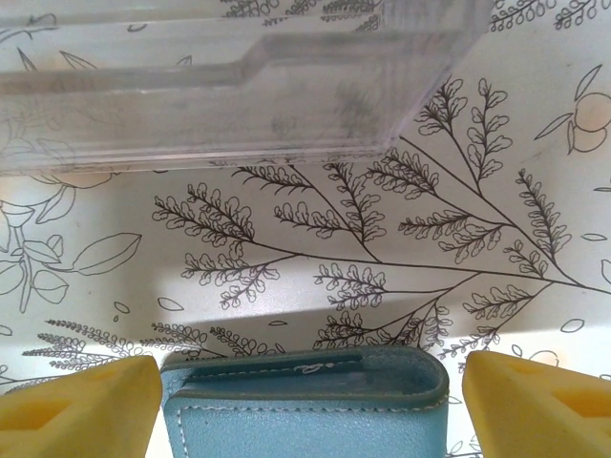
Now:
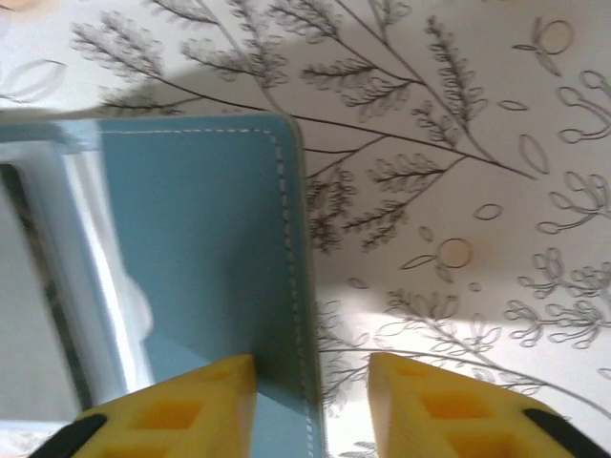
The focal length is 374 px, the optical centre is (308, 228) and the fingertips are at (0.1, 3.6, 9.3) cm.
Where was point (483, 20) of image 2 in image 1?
[568, 170]
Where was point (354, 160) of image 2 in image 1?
[450, 296]
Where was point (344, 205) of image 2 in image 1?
[440, 335]
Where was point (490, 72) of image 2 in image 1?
[574, 211]
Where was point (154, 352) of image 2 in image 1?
out of view
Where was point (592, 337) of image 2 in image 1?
out of view
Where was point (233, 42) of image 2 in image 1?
[330, 203]
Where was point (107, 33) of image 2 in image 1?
[193, 204]
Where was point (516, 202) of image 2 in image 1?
[597, 315]
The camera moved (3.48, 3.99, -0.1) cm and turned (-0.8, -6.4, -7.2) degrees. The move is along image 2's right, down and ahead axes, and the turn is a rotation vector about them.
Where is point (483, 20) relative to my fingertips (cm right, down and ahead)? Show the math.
Match in image 1: (568, 170)
Lens distortion: small
Without the rotation = (568, 170) rotated by (0.8, 6.4, 7.2) degrees = (642, 198)
Disparity in y = 198 - 20 = 178 px
Pixels from centre = 198 - 228 = -30 px
Depth = (focal length × move down - pixels from centre × move ahead) / disparity = (374 × 3.99 - (-30) × (-0.1)) / 178 = (1492.26 - 3) / 178 = 1489.26 / 178 = 8.4 cm
Right of the camera = (x - centre x) × depth / focal length = (483 - 308) × 8.4 / 374 = 3.9 cm
Down from the camera = (y - centre y) × depth / focal length = (20 - 228) × 8.4 / 374 = -4.7 cm
Offset = (right, down, depth) - fingertips = (3.9, -4.7, 8.4) - (0.1, 3.6, 9.3) = (3.8, -8.3, -0.9) cm
If I closed now, would that point be between the fingertips? no
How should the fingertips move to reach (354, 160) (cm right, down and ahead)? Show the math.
Match in image 1: (450, 296)
Lens distortion: small
Without the rotation = (450, 296) rotated by (0.8, 6.4, 7.2) degrees = (490, 315)
Disparity in y = 315 - 160 = 155 px
Pixels from centre = 315 - 228 = 87 px
Depth = (focal length × move down - pixels from centre × move ahead) / disparity = (374 × 3.99 - 87 × (-0.1)) / 155 = (1492.26 - (-8.7)) / 155 = 1500.96 / 155 = 9.7 cm
Right of the camera = (x - centre x) × depth / focal length = (354 - 308) × 9.7 / 374 = 1.2 cm
Down from the camera = (y - centre y) × depth / focal length = (160 - 228) × 9.7 / 374 = -1.8 cm
Offset = (right, down, depth) - fingertips = (1.2, -1.8, 9.7) - (0.1, 3.6, 9.3) = (1.1, -5.4, 0.4) cm
If I closed now, would that point be between the fingertips? no
